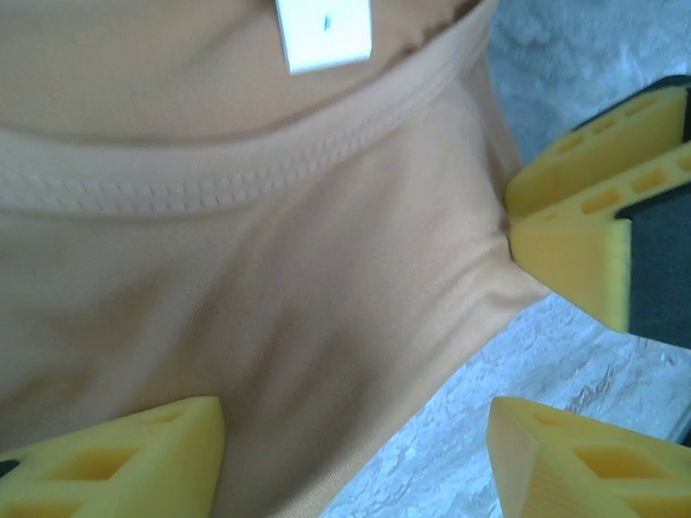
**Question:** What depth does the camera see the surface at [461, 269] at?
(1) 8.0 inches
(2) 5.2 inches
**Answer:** 2

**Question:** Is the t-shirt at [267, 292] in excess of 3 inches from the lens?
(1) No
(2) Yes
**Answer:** 2

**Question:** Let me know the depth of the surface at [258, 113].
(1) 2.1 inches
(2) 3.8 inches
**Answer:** 2

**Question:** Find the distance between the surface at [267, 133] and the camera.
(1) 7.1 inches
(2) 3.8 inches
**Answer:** 2

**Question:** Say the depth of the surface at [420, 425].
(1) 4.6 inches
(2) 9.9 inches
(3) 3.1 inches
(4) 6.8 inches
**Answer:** 4

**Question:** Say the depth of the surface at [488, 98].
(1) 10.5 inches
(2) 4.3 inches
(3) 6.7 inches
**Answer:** 3

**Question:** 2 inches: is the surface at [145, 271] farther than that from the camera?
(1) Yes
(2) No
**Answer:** 1

